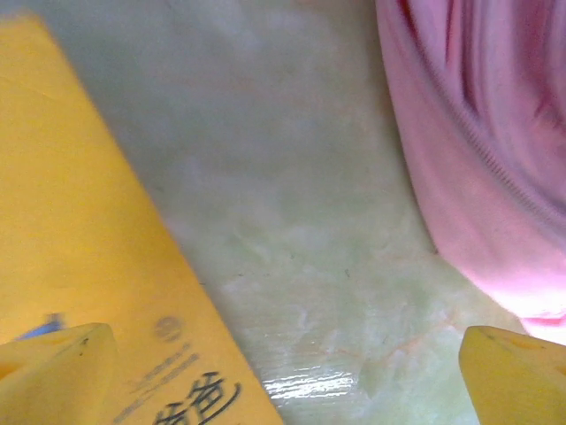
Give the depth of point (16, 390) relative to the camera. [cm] 6.2
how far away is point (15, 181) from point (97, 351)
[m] 0.057
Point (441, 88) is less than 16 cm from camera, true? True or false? true
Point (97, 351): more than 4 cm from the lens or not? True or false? true
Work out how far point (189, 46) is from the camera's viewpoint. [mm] 129
